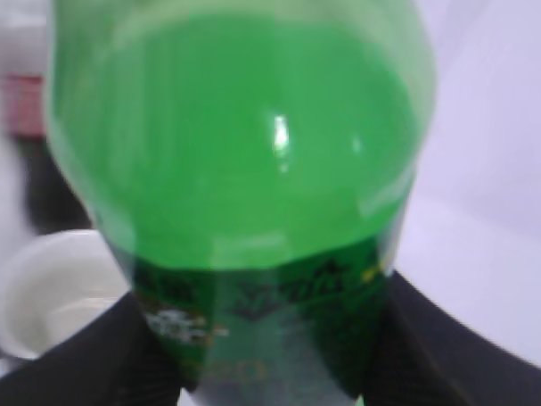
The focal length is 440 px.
**how far is it the surface at <442, 162> to the surface at <390, 308>
(A) 0.558 m (B) 0.817 m (C) 0.381 m**
(C)

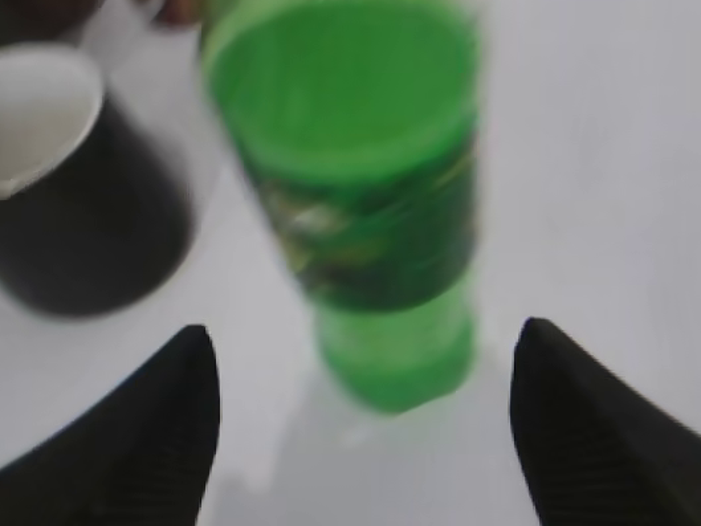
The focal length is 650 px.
**how far is it the surface at <663, 68> to the blurred sprite located at <358, 172>
(A) 0.153 m (B) 0.264 m**
(B)

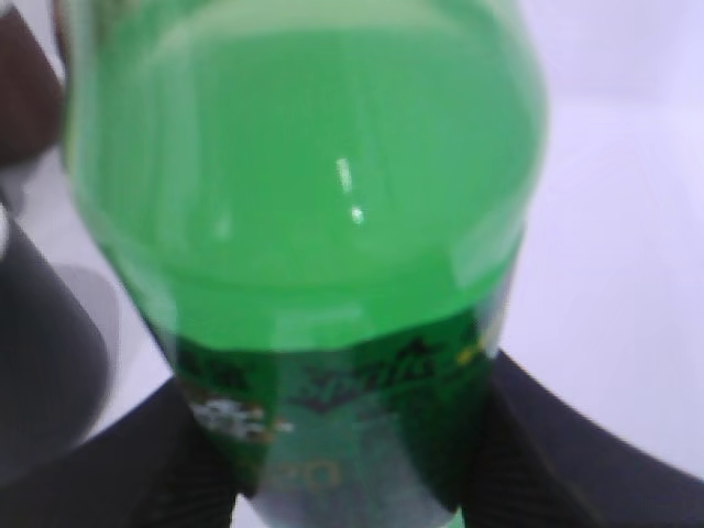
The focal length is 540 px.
**how far is it the surface at <475, 490> to the surface at <518, 333>
(A) 0.154 m (B) 0.097 m**
(A)

